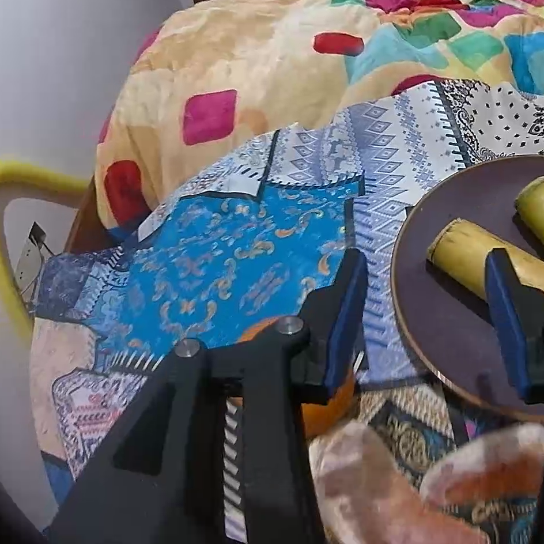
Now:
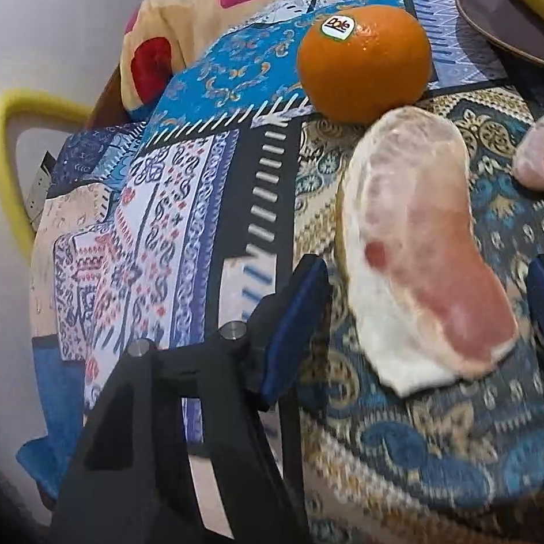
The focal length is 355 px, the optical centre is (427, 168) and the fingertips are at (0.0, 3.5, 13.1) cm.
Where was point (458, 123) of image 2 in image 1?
[380, 429]
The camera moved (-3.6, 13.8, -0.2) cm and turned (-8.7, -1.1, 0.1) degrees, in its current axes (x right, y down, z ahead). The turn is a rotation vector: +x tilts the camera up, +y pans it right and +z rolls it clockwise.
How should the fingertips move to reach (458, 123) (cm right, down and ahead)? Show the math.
In image 1: (380, 429)
Lens distortion: too large to triangulate
Depth ≈ 17.3 cm
Right of the camera = (x − centre x) × depth ÷ focal length = (458 − 427) × 17.3 ÷ 355 = 1.5 cm
Down from the camera = (y − centre y) × depth ÷ focal length = (123 − 168) × 17.3 ÷ 355 = -2.2 cm
Offset = (right, down, depth) − fingertips = (1.5, -2.2, 17.3) − (0.0, 3.5, 13.1) = (1.5, -5.7, 4.2) cm
Between the fingers? no
